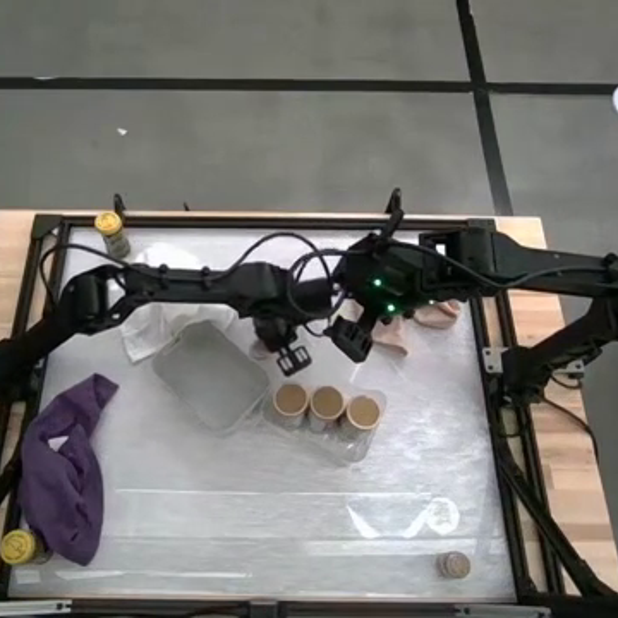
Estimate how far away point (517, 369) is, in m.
0.889
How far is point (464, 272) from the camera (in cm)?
59.9
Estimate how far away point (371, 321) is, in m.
0.751
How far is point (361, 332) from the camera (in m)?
0.721
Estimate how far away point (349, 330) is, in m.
0.711
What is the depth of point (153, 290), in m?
0.745
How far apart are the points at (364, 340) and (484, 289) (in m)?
0.172
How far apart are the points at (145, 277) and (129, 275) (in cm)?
2.2
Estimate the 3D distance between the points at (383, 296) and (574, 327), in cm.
30.7
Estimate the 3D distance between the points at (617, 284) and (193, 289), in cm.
51.8
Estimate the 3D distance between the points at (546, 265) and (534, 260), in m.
0.014
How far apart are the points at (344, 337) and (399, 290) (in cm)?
9.9
